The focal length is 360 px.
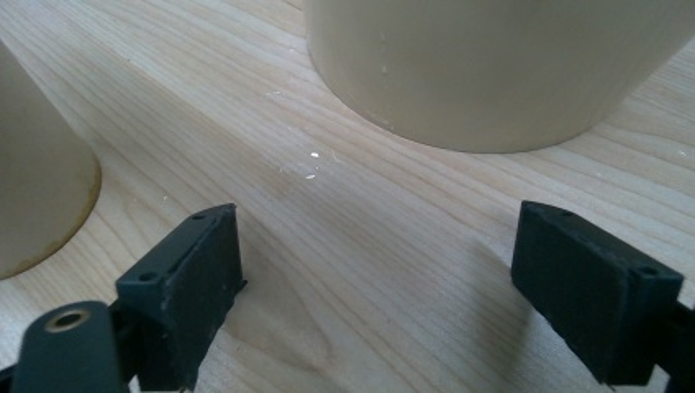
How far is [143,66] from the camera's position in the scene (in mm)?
144

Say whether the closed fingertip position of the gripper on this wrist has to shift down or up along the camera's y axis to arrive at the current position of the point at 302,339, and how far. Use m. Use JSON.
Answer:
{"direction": "down", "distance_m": 0.031}

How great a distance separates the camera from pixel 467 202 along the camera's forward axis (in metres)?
0.11

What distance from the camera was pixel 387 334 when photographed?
9.4cm

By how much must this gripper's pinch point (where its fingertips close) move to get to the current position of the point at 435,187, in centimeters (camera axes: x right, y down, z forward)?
(2.0, -0.9, 0.4)

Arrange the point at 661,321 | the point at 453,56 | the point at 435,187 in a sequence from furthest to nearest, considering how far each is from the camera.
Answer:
the point at 435,187 > the point at 453,56 > the point at 661,321

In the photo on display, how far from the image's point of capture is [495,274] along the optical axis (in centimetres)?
10.2

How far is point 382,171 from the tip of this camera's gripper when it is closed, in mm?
17

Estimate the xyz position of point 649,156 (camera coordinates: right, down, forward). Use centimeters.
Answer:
(10.5, -1.4, 12.2)

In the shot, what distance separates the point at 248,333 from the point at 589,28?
0.11 metres

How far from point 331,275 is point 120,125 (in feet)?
0.32

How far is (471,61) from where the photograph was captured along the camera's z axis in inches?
3.57

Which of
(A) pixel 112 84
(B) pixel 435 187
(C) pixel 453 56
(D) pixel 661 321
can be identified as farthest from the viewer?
(A) pixel 112 84

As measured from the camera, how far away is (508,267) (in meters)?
0.10

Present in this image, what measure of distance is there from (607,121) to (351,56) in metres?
0.10

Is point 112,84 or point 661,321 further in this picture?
point 112,84

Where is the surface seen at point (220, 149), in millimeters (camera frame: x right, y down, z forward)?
(-44, -16, 123)

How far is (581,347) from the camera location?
6.5 centimetres

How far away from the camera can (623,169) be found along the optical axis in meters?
0.12

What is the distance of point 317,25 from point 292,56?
0.03 metres

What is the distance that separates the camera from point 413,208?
0.11m

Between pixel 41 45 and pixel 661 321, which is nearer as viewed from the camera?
pixel 661 321

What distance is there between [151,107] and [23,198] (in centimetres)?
5.5

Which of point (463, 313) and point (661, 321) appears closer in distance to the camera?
point (661, 321)

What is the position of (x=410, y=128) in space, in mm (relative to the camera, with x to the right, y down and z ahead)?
(21, -23, 120)

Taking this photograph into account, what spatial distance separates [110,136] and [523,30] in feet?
0.44

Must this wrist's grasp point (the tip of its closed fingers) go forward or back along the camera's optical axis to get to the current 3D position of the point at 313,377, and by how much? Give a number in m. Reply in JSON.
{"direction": "back", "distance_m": 0.023}
